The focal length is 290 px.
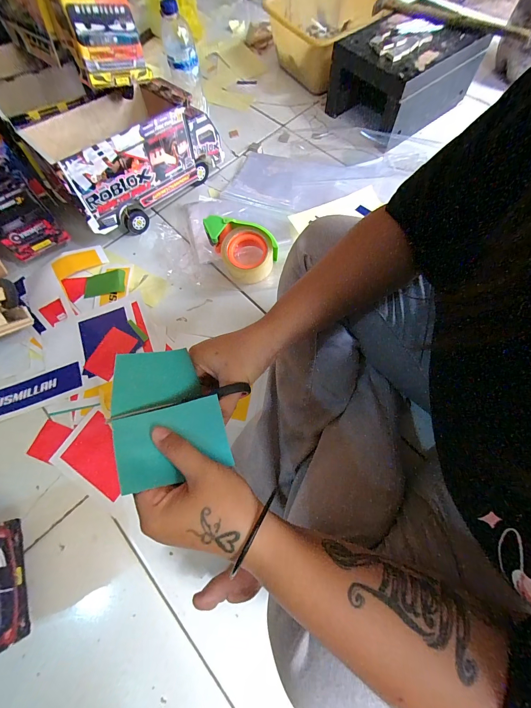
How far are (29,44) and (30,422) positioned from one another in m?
0.660

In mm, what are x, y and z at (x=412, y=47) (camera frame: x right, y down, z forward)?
(304, -631, 596)

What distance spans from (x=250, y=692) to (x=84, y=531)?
0.302 meters

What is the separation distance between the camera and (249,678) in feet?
1.203

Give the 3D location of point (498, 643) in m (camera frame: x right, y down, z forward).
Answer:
(0.148, 0.184, 0.184)

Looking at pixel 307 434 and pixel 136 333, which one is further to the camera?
pixel 136 333

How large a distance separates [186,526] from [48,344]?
1.673 ft

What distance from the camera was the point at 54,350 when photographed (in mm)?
532

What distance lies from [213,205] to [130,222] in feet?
0.575

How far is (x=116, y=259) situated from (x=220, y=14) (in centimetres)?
104.4

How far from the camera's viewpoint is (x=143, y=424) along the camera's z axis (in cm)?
23.0

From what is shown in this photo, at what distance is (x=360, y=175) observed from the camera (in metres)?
0.633

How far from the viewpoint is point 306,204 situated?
601mm

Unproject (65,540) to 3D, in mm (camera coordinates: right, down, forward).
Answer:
(-293, 273, 424)

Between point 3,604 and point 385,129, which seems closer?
point 3,604

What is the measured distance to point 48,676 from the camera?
0.370 metres

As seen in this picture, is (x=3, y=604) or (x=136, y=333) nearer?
(x=3, y=604)

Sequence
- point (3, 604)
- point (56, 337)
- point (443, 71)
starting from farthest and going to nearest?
point (443, 71), point (56, 337), point (3, 604)

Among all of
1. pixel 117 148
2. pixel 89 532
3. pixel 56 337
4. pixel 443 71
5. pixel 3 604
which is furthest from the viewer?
pixel 443 71

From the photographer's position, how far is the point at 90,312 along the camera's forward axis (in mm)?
559

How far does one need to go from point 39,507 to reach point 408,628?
1.676 ft

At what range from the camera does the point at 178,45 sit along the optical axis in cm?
58.1

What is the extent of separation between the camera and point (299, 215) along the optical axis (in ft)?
1.945
